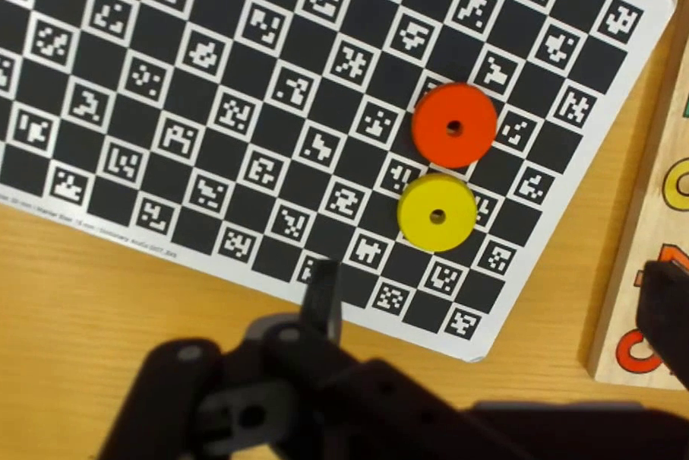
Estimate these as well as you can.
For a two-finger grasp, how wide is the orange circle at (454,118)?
1.4 inches
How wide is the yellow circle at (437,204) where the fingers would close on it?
1.4 inches
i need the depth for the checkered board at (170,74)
9.5 inches
